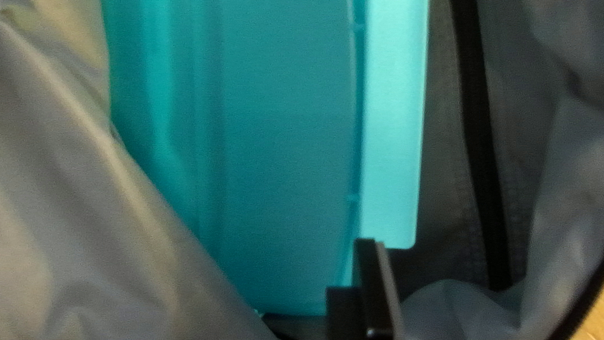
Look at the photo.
the spot at (x=61, y=268) depth - 255 mm
the spot at (x=233, y=18) vs the spot at (x=393, y=0) nearer - the spot at (x=393, y=0)
the spot at (x=236, y=62) distance from lens - 266 mm
distance from the spot at (x=236, y=62) to the spot at (x=233, y=18) - 18 mm
the spot at (x=287, y=297) depth from viewpoint - 268 mm
